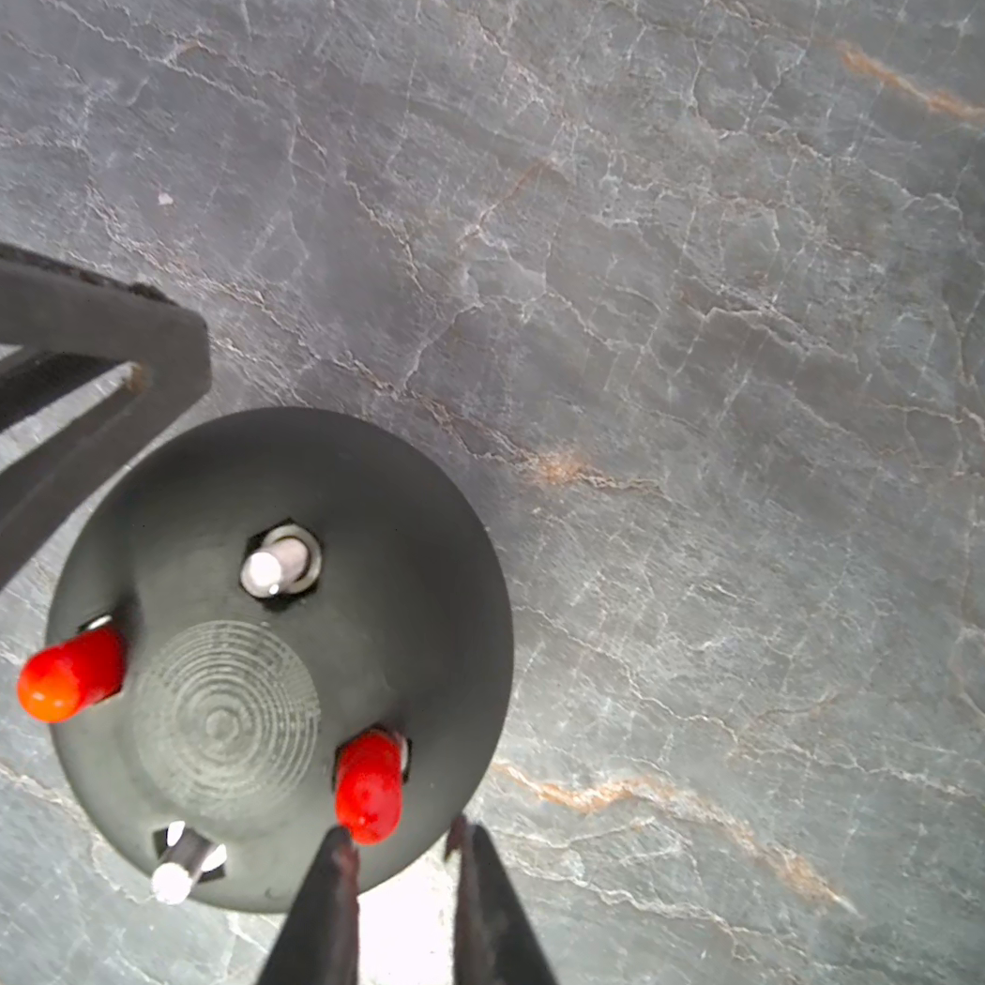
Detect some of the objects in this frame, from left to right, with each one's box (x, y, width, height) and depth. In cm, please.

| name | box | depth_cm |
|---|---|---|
| red cap | [18, 623, 107, 100] | 10.5 |
| black round disc | [47, 408, 466, 504] | 11.6 |
| metal bolt | [151, 822, 76, 83] | 11.6 |
| metal bolt | [240, 524, 81, 75] | 11.6 |

